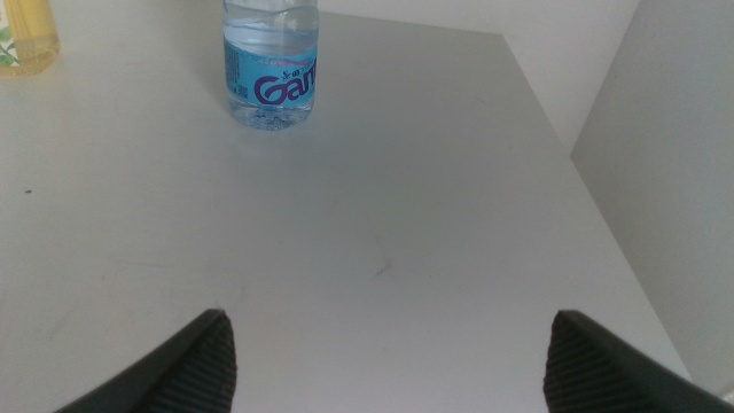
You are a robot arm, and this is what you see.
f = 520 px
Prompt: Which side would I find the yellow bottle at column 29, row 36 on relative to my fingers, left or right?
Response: To line up with the yellow bottle at column 29, row 36, the gripper must shift left.

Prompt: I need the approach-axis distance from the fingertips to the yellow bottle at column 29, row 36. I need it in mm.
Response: Projected onto the approach axis, the distance from the fingertips to the yellow bottle at column 29, row 36 comes to 320 millimetres.

